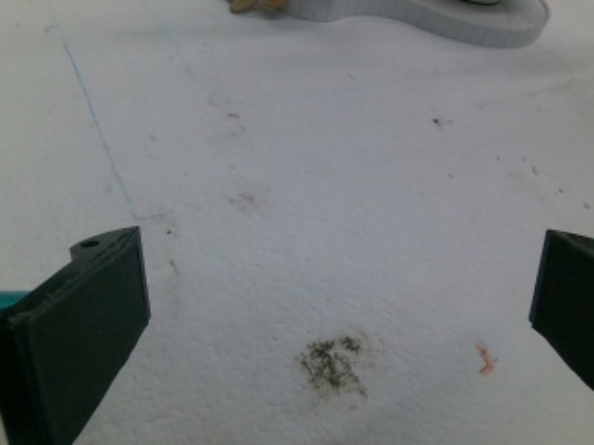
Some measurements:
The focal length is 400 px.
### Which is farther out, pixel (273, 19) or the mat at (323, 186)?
pixel (273, 19)

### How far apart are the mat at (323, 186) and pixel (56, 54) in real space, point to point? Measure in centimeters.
15.4 centimeters

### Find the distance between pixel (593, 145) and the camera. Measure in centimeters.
24.7 centimeters

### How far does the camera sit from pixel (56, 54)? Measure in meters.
0.206 meters

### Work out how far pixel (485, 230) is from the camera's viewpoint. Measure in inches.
7.2 inches

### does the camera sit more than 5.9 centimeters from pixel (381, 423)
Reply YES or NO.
YES

